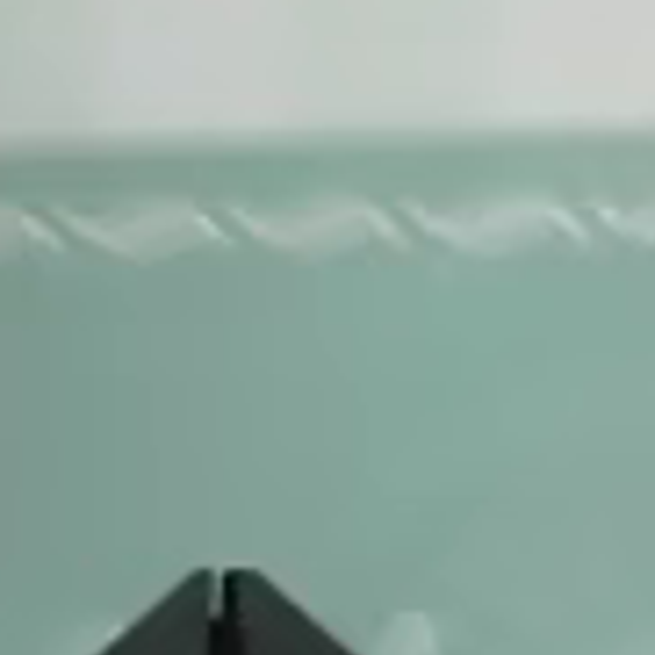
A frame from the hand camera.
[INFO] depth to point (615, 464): 36.1 cm
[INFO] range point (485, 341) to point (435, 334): 1.1 cm
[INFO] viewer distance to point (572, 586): 36.9 cm
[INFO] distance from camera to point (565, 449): 36.1 cm
